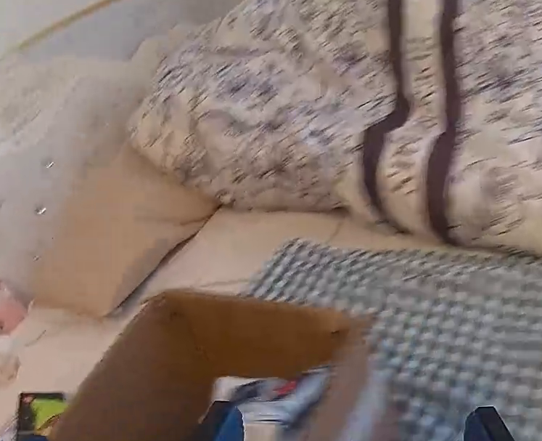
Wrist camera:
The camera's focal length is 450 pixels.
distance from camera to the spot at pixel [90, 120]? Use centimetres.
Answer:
121.0 centimetres
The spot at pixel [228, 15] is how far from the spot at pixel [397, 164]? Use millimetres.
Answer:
610 millimetres
